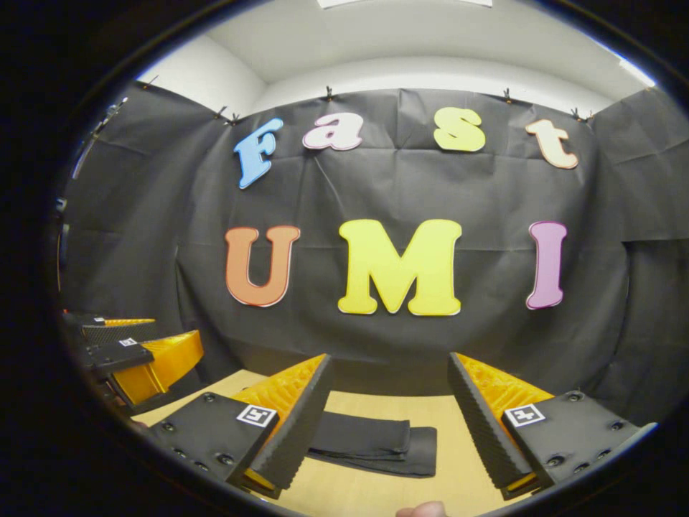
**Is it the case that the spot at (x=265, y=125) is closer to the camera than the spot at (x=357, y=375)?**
No

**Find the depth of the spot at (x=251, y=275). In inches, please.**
32.2 inches

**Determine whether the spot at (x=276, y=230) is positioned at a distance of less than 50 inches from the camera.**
Yes

